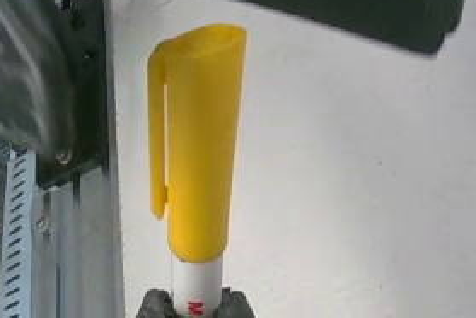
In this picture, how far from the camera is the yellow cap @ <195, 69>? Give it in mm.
96 mm
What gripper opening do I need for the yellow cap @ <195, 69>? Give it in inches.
0.6 in
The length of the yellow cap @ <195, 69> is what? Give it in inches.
1.6 in
